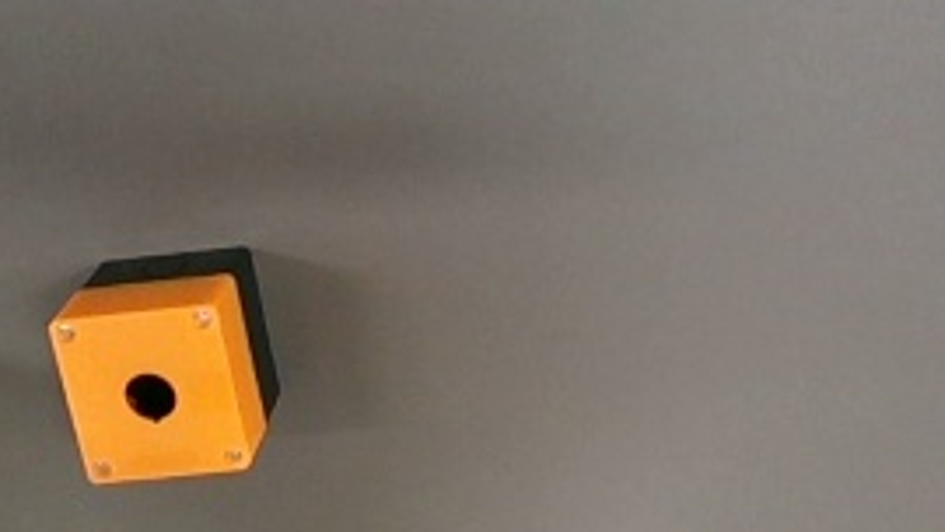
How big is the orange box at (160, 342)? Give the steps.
Physical size: about 9.7 cm
Endpoints: (151, 257), (176, 472)
Size in the image = sqrt((176 - 151)^2 + (472 - 257)^2) = 216 px
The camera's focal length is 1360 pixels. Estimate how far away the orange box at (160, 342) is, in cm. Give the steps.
Depth = focal length * physical size / size in the image = 1360 * 9.7 / 216 = 61.1 cm
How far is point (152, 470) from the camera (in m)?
0.580
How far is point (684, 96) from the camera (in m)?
0.589
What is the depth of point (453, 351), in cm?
62.9
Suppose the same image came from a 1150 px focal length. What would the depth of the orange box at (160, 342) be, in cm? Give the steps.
Depth = focal length * physical size / size in the image = 1150 * 9.7 / 216 = 51.6 cm
